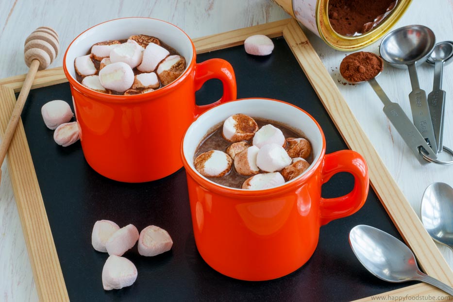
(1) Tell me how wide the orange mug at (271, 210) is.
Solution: Around 9.6 cm across.
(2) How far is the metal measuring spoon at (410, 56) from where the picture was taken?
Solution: 71.6 cm from the camera.
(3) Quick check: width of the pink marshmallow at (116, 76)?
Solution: Around 2.2 cm, I'd say.
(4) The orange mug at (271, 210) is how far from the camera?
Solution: Its depth is about 51.8 cm.
